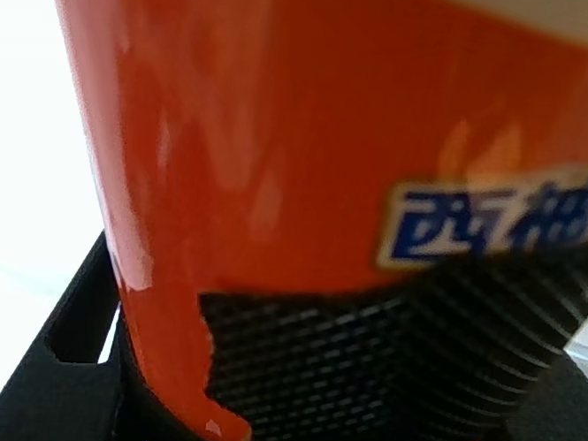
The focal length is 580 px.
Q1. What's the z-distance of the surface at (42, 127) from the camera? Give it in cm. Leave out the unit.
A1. 32.6

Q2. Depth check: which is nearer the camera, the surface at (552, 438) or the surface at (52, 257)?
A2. surface at (552, 438)

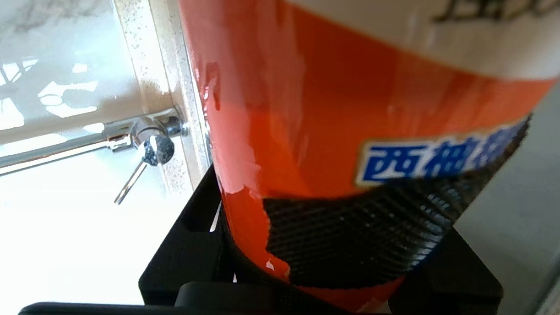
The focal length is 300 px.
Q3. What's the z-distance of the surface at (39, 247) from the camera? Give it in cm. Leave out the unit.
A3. 48.7

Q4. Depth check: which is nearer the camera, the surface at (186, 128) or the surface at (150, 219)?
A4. surface at (186, 128)

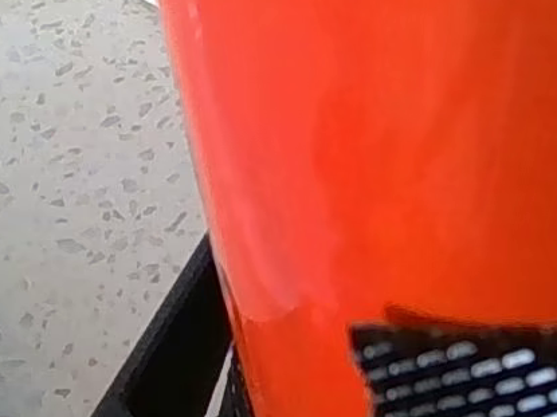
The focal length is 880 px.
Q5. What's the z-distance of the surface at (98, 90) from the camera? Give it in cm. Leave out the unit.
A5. 24.0

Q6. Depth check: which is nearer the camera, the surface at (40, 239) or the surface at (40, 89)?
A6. surface at (40, 239)

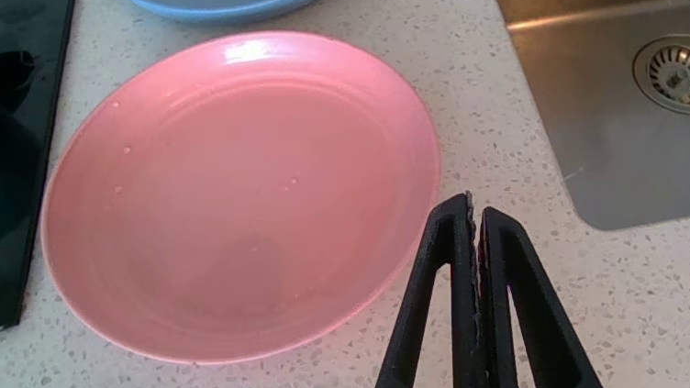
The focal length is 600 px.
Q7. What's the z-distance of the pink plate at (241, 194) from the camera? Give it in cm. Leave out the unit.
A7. 32.2

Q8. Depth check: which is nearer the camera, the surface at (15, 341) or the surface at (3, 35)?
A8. surface at (15, 341)

